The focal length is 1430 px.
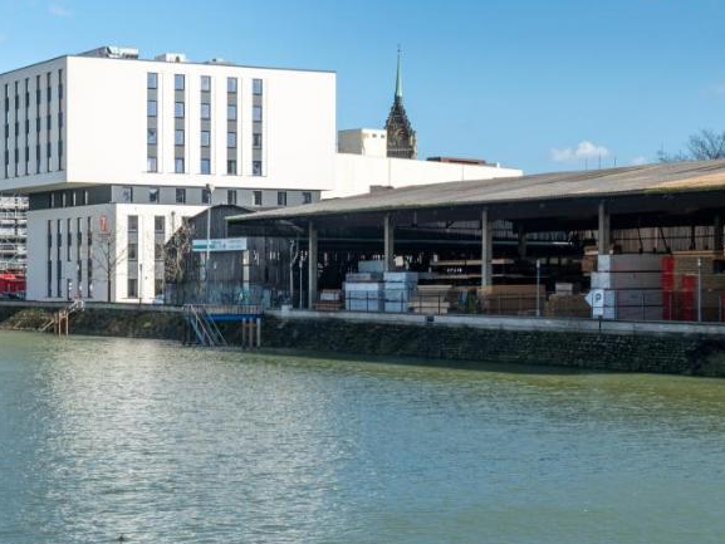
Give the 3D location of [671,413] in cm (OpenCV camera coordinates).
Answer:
(723, 334, 3401)

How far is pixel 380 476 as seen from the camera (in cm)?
2391

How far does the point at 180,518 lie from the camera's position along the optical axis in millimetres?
19237

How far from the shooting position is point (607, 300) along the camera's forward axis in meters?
50.5

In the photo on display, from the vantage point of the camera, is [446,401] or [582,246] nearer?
[446,401]

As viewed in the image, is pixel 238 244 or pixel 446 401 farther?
pixel 238 244

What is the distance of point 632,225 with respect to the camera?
69597 millimetres

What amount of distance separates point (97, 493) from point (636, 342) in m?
29.4

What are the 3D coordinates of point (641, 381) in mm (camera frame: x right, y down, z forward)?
(8330, 3289, 43398)

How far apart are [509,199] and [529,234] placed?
24.0m

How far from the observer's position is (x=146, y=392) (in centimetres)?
4123

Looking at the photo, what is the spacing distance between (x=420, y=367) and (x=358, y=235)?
86.0ft

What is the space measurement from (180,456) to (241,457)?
3.76 feet

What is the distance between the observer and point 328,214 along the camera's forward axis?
65640 millimetres

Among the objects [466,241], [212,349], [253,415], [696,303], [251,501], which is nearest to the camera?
[251,501]

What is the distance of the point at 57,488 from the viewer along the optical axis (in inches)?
867

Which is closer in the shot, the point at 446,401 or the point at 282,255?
the point at 446,401

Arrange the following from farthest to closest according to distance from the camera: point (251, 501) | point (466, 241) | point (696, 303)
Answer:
point (466, 241) > point (696, 303) > point (251, 501)

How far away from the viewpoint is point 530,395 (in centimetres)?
3935

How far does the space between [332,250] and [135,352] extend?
17.0 metres

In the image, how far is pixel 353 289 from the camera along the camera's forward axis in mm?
64459

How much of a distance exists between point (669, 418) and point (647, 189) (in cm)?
1718

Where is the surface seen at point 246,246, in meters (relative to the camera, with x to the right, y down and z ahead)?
(-6.07, -1.31, 74.61)
